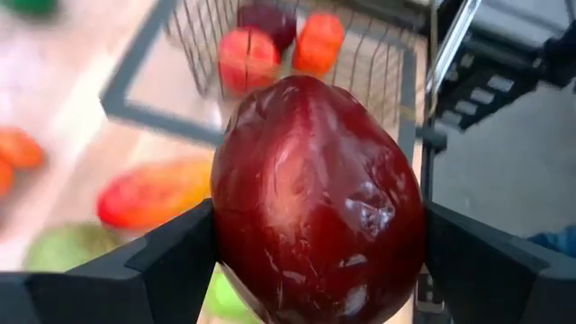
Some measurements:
1. Range to the spot at pixel column 179, row 87? Report lengths in millimeters.
383 millimeters from the camera.
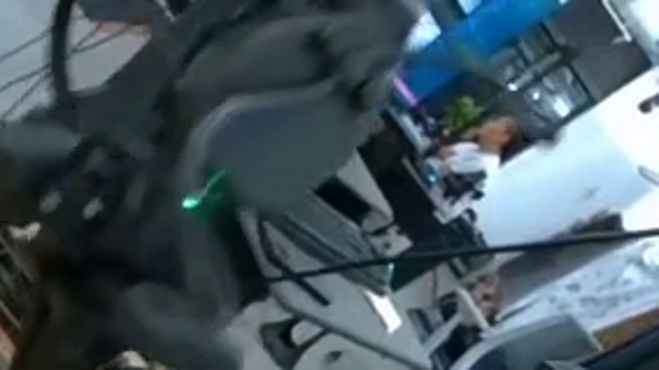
2. Range to the spot at pixel column 289, row 66? Report lengths in millimeters.
275 millimeters from the camera.
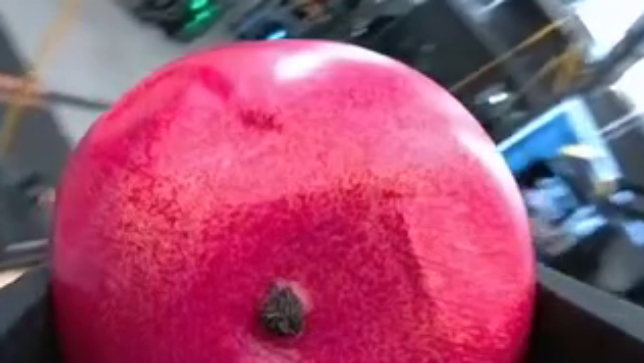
3. Range to the spot at pixel column 520, row 92? Report lengths in millimeters.
4914 millimeters from the camera.
